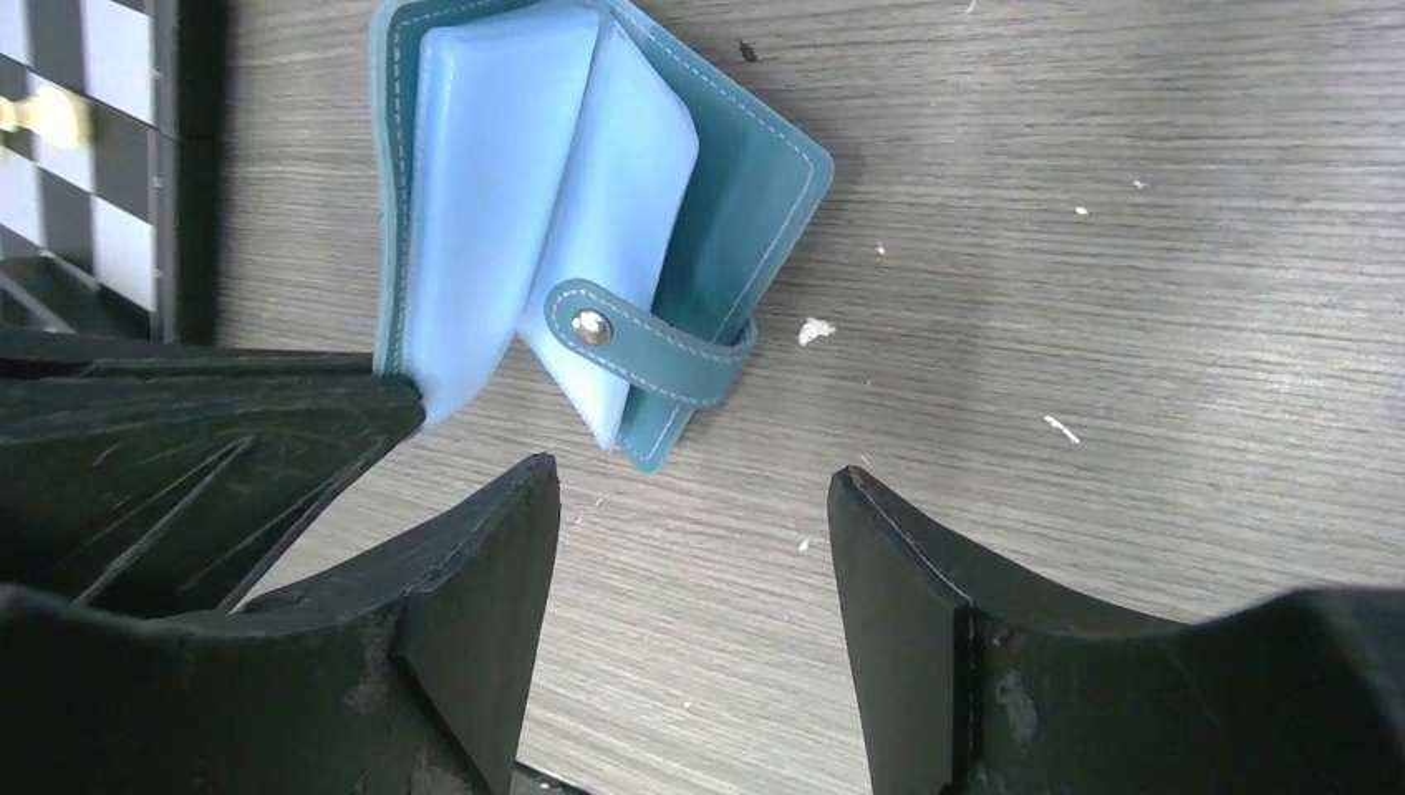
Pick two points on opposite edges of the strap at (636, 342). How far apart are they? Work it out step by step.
True span ≈ 4.6 cm
Edge pixels: (548, 320), (740, 369)
Span in pixels = √((740 - 548)² + (369 - 320)²) = 198 px
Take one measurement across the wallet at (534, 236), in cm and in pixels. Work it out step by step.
True span ≈ 8.7 cm
Edge pixels: (383, 236), (799, 236)
Span in pixels = 799 - 383 = 416 px
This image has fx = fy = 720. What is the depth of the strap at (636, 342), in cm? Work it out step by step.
Distance = focal length · true span / span in pixels = 720 · 4.6 / 198 = 16.7 cm
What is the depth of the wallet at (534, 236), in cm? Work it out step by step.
Distance = focal length · true span / span in pixels = 720 · 8.7 / 416 = 15.1 cm
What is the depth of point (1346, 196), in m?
0.140
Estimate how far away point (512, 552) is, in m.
0.114
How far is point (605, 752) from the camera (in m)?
0.266
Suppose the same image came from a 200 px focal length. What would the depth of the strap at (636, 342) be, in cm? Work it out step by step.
Distance = focal length · true span / span in pixels = 200 · 4.6 / 198 = 4.6 cm
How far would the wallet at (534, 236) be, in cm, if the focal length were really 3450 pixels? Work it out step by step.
Distance = focal length · true span / span in pixels = 3450 · 8.7 / 416 = 72.2 cm
